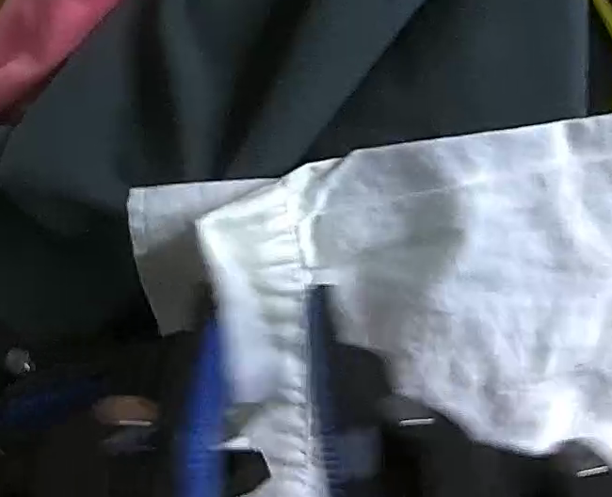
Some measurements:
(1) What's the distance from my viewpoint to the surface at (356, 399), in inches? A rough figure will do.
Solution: Somewhere near 3 in.
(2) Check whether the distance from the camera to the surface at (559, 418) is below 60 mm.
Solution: no
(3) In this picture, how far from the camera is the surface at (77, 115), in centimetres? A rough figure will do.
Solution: 15 cm from the camera.
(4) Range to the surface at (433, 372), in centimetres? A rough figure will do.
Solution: Roughly 12 cm from the viewpoint.
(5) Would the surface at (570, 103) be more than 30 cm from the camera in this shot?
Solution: no
